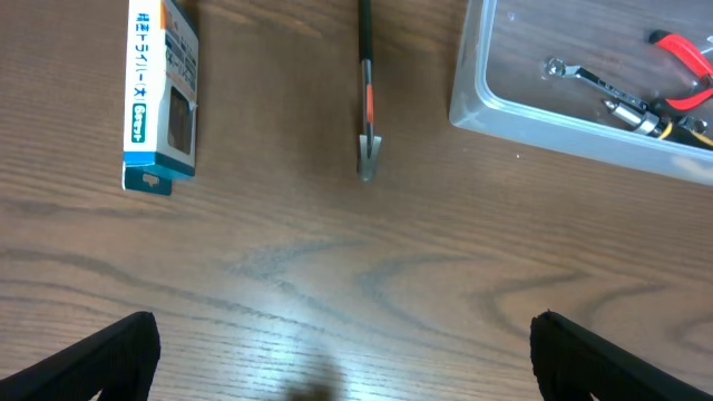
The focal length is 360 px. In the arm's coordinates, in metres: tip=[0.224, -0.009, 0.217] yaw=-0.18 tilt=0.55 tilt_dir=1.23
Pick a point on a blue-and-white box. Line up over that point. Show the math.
Blue-and-white box: pixel (162, 38)
Going straight down, the gripper lands at: (332, 260)
Error right in the picture ≈ -0.124 m
Error up in the picture ≈ 0.158 m
Picture right, in the arm's axes = (cos(yaw), sin(yaw)) = (cos(-0.18), sin(-0.18)) = (0.984, -0.179)
Picture up, in the arm's axes = (-sin(yaw), cos(yaw)) = (0.179, 0.984)
Move = error right · picture right + error up · picture up = -0.124 · (0.984, -0.179) + 0.158 · (0.179, 0.984) = (-0.094, 0.178) m
Goal = tip + move = (0.224, -0.009) + (-0.094, 0.178) = (0.130, 0.169) m
Length of the move = √((-0.094)² + 0.178²) = 0.201 m
Already lined up (within 0.02 m)? 0.201 ≥ 0.02, so no
